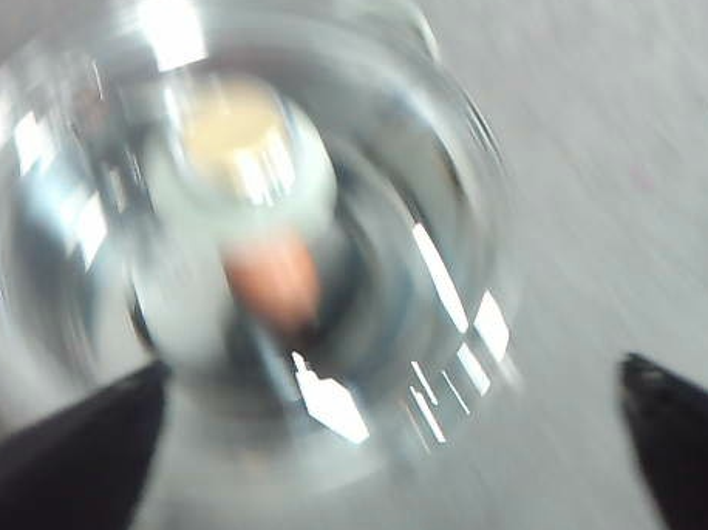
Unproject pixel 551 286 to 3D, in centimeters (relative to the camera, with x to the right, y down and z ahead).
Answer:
(12.6, 1.4, 44.4)

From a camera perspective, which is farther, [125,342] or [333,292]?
[333,292]

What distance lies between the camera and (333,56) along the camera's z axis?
337 millimetres

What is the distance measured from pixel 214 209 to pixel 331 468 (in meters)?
0.11

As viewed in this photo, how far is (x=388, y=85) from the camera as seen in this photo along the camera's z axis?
1.126ft

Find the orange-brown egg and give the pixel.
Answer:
(274, 283)

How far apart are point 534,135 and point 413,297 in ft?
0.59

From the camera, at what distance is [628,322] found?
17.18 inches

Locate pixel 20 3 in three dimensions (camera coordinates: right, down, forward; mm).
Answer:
(-233, -184, 502)

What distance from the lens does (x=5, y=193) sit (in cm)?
31.0

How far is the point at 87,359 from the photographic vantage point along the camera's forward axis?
0.32 m

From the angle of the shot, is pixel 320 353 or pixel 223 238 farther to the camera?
pixel 320 353

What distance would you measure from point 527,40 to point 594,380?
0.856 ft

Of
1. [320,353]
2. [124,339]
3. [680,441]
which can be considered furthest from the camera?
[320,353]

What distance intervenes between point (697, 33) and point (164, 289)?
442 millimetres

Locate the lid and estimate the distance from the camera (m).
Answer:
(398, 176), 0.386 m

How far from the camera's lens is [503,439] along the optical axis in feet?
1.32

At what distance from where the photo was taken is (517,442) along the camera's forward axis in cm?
40.3

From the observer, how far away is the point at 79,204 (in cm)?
35.0
